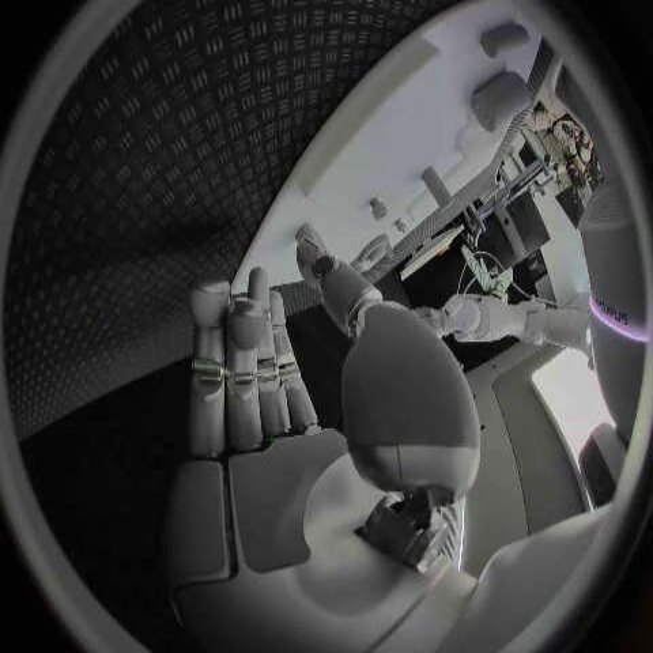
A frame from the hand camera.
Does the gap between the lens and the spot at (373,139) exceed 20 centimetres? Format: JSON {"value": false}
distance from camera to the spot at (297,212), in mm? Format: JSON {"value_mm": 130}
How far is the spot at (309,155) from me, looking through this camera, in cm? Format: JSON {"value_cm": 9.2}
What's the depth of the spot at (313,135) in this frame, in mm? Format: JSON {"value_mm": 87}
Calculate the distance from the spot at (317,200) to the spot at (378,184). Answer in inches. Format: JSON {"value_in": 2.3}
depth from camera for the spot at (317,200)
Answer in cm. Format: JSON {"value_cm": 11.0}
